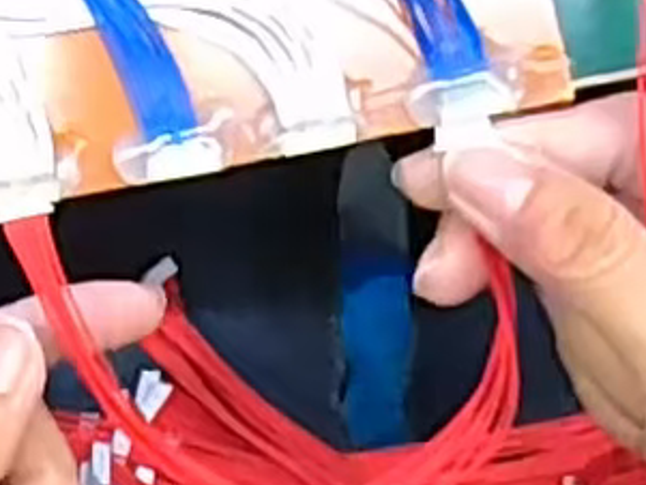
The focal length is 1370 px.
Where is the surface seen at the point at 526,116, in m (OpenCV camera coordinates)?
(0.041, -0.026, 0.295)

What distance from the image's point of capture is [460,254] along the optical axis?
29.6 centimetres

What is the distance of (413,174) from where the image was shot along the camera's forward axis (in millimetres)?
297

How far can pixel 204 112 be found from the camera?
0.949ft

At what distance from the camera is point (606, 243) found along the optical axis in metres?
0.27

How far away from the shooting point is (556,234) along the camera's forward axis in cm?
27.6

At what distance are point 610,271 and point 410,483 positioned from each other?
7.8cm

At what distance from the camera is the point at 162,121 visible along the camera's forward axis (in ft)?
0.95

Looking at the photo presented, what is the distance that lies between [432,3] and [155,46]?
0.06 meters

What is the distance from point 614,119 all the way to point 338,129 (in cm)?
5.7

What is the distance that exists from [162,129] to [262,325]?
0.611 feet

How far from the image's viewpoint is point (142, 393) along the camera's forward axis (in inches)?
16.39

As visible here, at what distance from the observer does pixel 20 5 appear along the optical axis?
0.940 ft

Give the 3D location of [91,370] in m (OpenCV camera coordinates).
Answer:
(-0.051, 0.028, 0.300)

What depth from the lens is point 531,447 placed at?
41.7cm

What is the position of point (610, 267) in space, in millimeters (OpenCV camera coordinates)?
(53, 4, 272)
